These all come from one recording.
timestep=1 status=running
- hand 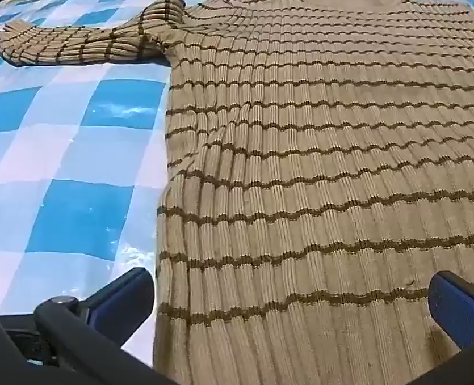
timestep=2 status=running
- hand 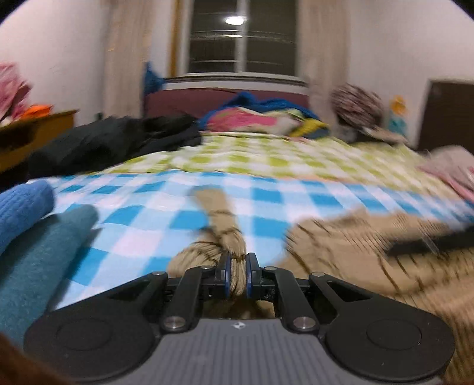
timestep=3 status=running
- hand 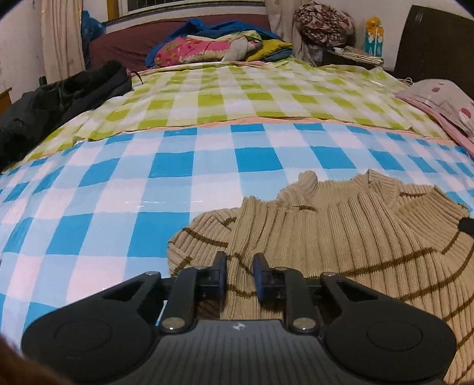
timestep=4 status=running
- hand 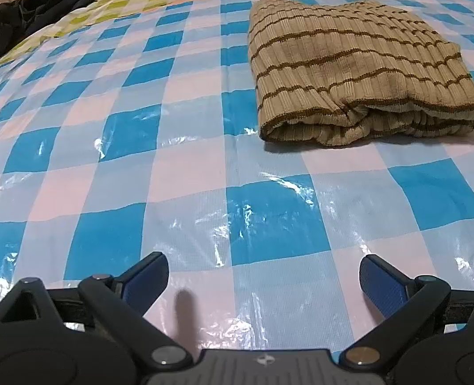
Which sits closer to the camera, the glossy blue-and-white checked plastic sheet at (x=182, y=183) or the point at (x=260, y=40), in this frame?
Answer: the glossy blue-and-white checked plastic sheet at (x=182, y=183)
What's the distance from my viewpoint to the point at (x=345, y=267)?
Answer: around 6.6 inches
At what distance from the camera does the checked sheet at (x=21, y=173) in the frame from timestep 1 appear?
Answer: around 10.1 inches
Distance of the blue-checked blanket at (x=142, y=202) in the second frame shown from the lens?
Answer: around 13.3 inches
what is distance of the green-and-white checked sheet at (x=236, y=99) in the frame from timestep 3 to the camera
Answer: around 18.0 inches
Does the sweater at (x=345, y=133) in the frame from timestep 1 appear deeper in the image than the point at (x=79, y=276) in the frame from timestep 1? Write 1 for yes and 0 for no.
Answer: 1
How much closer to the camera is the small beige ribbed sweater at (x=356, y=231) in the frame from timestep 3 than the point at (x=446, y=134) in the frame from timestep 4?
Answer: 2.7 inches
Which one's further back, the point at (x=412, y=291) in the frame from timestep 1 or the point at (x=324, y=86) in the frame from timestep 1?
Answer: the point at (x=324, y=86) in the frame from timestep 1
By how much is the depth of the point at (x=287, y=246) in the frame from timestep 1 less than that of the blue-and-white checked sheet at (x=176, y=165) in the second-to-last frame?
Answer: 3.3 inches
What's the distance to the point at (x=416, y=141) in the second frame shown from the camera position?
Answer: around 46.5 inches
